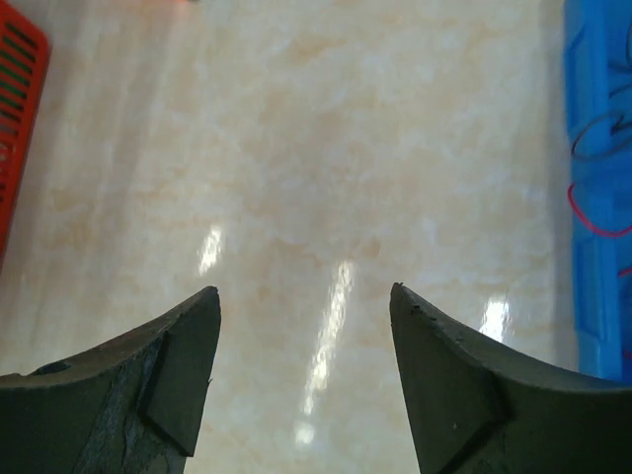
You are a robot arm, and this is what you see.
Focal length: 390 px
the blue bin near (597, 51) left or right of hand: right
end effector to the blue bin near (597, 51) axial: 19.8 cm
